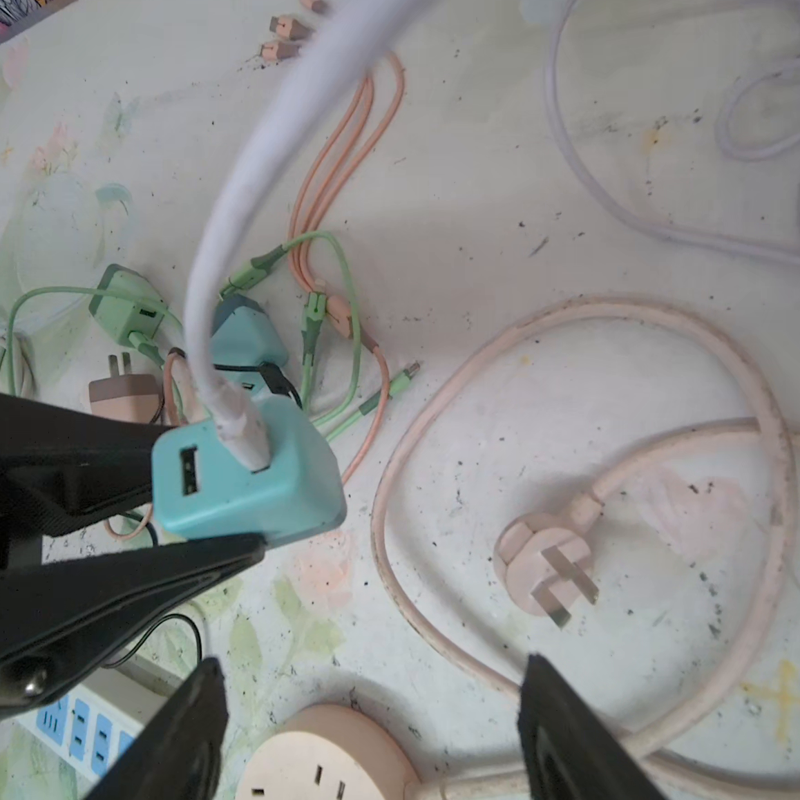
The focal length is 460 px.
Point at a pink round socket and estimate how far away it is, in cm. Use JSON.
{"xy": [325, 761], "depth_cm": 21.7}
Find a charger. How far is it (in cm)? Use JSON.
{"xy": [252, 481], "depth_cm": 11.0}
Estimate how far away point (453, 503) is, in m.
0.228
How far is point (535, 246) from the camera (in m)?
0.220
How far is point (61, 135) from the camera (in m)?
0.436
